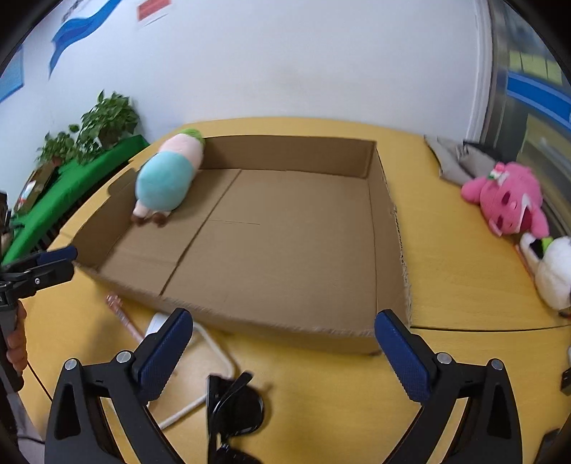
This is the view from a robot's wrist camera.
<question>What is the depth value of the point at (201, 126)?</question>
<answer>83.7 cm.</answer>
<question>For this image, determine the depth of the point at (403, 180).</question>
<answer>42.3 cm.</answer>
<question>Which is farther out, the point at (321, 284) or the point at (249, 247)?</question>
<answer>The point at (249, 247).</answer>
